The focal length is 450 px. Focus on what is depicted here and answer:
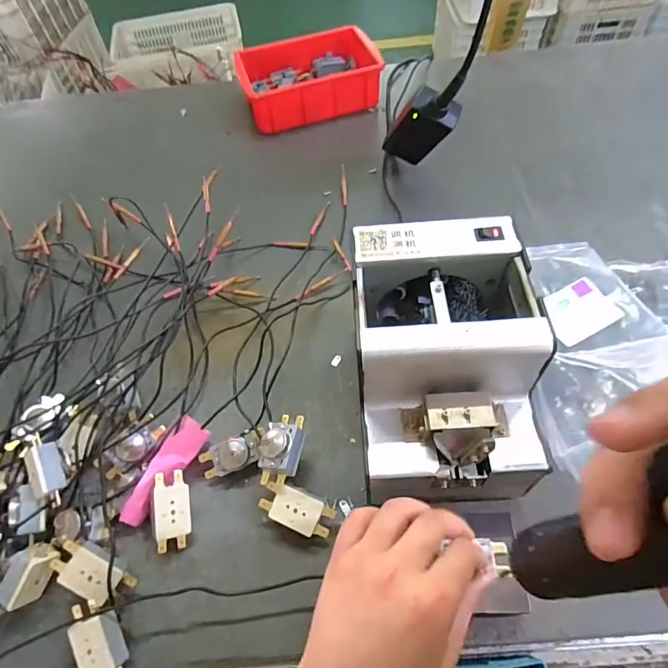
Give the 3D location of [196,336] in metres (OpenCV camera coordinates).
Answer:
(-0.146, 0.003, 0.482)

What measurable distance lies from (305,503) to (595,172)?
0.537 metres

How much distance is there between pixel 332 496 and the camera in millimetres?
385

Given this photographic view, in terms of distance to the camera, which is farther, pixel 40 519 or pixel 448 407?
pixel 40 519

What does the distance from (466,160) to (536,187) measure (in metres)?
0.102

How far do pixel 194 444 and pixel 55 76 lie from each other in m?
2.009

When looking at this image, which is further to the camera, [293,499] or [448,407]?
[293,499]

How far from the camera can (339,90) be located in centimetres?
64.5

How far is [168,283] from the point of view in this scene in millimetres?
489

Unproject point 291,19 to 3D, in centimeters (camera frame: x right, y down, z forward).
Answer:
(-16.9, -124.1, 178.9)

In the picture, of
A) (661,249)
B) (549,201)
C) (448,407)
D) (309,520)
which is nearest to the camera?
(448,407)

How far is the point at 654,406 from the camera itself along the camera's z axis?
0.133 metres

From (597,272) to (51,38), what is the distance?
2225mm

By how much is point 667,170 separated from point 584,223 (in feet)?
0.477

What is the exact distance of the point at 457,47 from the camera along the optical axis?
166.3 centimetres

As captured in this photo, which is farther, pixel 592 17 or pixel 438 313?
pixel 592 17

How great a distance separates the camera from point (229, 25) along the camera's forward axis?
6.178 ft

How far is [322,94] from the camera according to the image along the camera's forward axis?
0.642m

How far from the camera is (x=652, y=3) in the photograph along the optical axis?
1.581m

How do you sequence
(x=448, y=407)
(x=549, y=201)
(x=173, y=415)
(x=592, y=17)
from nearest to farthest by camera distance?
(x=448, y=407) → (x=173, y=415) → (x=549, y=201) → (x=592, y=17)

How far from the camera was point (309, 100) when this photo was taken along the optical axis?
642 mm

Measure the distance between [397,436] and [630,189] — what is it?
1.520 ft

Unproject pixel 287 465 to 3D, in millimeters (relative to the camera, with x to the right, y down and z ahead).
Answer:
(-37, 104, 360)
